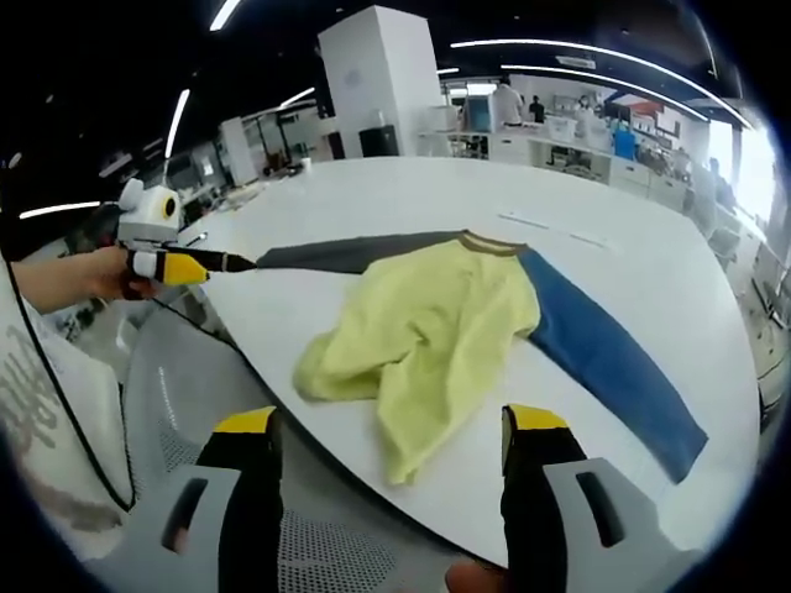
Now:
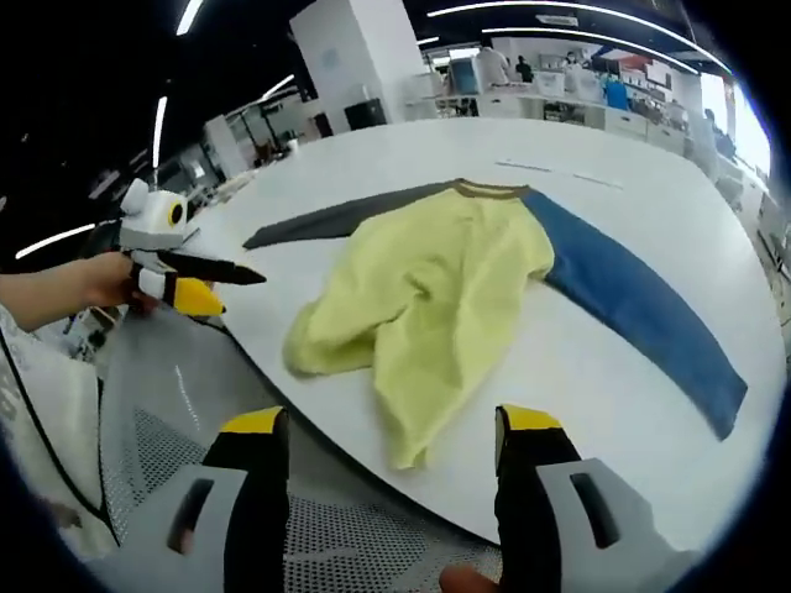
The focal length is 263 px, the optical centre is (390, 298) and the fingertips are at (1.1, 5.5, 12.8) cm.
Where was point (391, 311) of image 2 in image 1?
[395, 354]
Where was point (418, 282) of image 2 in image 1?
[420, 330]
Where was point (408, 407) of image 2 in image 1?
[404, 434]
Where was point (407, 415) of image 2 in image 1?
[402, 441]
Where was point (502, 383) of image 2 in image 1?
[482, 424]
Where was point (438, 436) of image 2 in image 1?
[426, 461]
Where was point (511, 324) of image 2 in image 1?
[495, 374]
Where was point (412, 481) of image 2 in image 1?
[402, 494]
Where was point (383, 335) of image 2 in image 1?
[388, 375]
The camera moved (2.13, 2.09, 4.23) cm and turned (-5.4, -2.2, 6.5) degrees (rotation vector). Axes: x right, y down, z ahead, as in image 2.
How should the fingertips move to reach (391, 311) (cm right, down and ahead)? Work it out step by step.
Same point in image 1: (395, 354)
Lens distortion: small
Corrected for the turn = (395, 354) rotated by (5.4, 2.2, -6.5) degrees = (410, 327)
Shift in x = 410 - 391 = 19 px
Pixels from centre = 410 - 390 = 20 px
Depth = (focal length * move right - pixels from centre * move ahead) / shift = (263 * 2.13 - 20 * 4.23) / 19 = (560.19 - 84.6) / 19 = 475.59 / 19 = 25.0 cm
Right of the camera = (x - centre x) * depth / focal length = (391 - 390) * 25.0 / 263 = 0.1 cm
Down from the camera = (y - centre y) * depth / focal length = (311 - 298) * 25.0 / 263 = 1.2 cm
From the fingertips = (right, down, depth) - fingertips = (0.1, 1.2, 25.0) - (1.1, 5.5, 12.8) = (-1.0, -4.3, 12.2) cm
Between the fingers? no
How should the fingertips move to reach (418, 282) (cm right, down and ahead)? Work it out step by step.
Same point in image 1: (420, 330)
Lens distortion: too large to triangulate
Depth ≈ 27.8 cm
Right of the camera = (x - centre x) * depth / focal length = (418 - 390) * 27.8 / 263 = 3.0 cm
Down from the camera = (y - centre y) * depth / focal length = (282 - 298) * 27.8 / 263 = -1.7 cm
From the fingertips = (right, down, depth) - fingertips = (3.0, -1.7, 27.8) - (1.1, 5.5, 12.8) = (1.9, -7.2, 15.0) cm
Between the fingers? no
